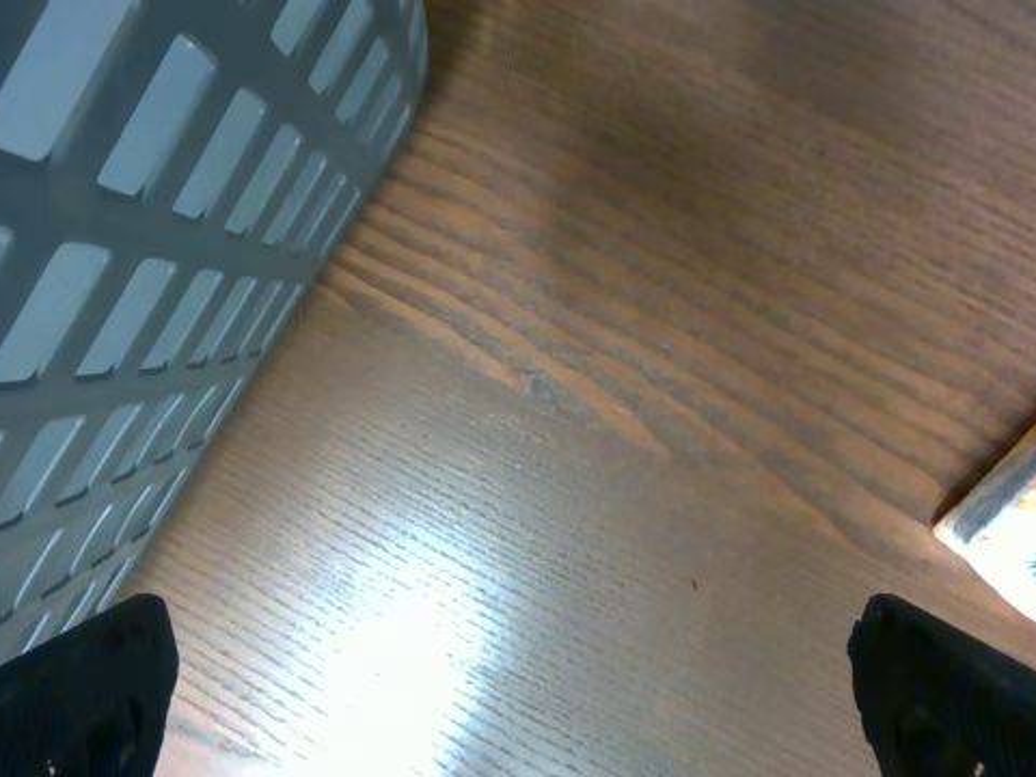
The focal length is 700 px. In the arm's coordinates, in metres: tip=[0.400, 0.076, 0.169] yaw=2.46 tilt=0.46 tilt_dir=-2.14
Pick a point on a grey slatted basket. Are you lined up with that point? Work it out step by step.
Grey slatted basket: pixel (100, 162)
Going straight down, the gripper lands at: (531, 475)
Gap right in the picture ≈ -0.068 m
Gap up in the picture ≈ 0.071 m
Picture right, in the arm's axes = (cos(yaw), sin(yaw)) = (cos(2.46), sin(2.46)) = (-0.777, 0.630)
Picture up, in the arm's axes = (-sin(yaw), cos(yaw)) = (-0.630, -0.777)
Move = gap right × picture right + gap up × picture up = -0.068 × (-0.777, 0.630) + 0.071 × (-0.630, -0.777) = (0.008, -0.098) m
New position = tip + move = (0.400, 0.076) + (0.008, -0.098) = (0.408, -0.022) m
Distance to move = √(0.008² + (-0.098)²) = 0.098 m
Lined up (within 0.02 m)? 0.098 ≥ 0.02, so no
